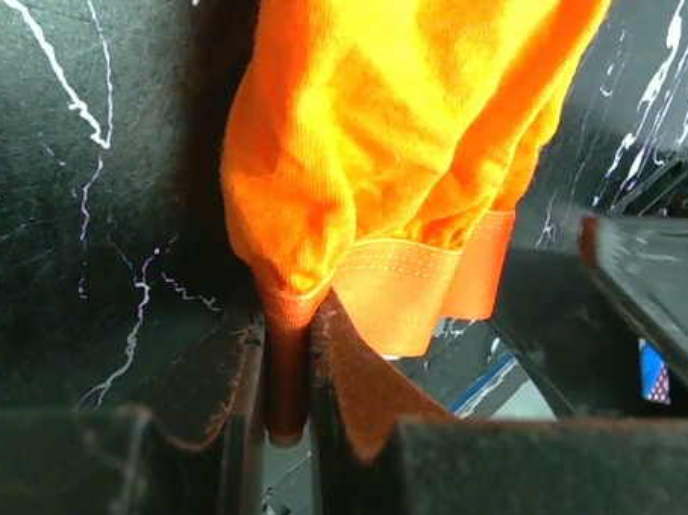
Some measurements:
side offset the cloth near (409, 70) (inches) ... right: 0.9
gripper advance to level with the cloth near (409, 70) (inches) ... 0.3
